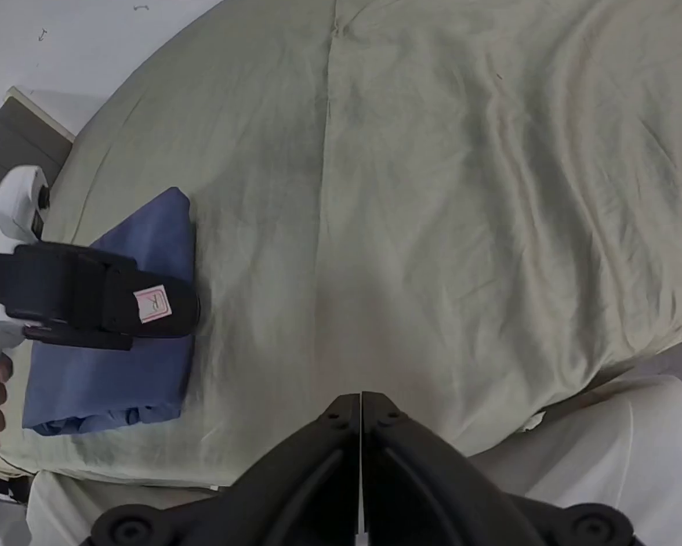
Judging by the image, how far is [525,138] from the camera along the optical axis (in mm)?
162

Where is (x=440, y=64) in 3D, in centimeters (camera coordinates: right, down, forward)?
(7.6, -16.2, 21.5)

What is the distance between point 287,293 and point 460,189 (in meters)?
0.115

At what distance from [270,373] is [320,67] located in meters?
0.278

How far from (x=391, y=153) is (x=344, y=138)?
0.142ft

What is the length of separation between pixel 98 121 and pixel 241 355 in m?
1.035

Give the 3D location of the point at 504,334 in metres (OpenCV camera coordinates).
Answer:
(0.073, 0.028, 0.134)

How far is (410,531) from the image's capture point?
0.064m

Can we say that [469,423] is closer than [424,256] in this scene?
Yes

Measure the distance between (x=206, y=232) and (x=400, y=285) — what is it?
0.556 ft

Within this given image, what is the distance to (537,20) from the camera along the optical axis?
194 millimetres

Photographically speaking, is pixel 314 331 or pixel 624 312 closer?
pixel 624 312

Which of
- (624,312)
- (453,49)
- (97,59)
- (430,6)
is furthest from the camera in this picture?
(97,59)

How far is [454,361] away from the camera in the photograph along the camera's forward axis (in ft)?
0.459

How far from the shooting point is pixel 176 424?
0.199 meters

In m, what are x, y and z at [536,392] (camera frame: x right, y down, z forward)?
(0.084, 0.053, 0.120)

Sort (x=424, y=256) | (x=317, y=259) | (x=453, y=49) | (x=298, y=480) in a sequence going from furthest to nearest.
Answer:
1. (x=453, y=49)
2. (x=317, y=259)
3. (x=424, y=256)
4. (x=298, y=480)

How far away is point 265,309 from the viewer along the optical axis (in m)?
0.196

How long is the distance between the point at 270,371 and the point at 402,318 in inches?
3.17

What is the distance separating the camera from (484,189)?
16.3 centimetres

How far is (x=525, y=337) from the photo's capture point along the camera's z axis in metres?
0.129

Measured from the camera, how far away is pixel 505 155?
164mm

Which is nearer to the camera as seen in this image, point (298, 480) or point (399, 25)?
point (298, 480)
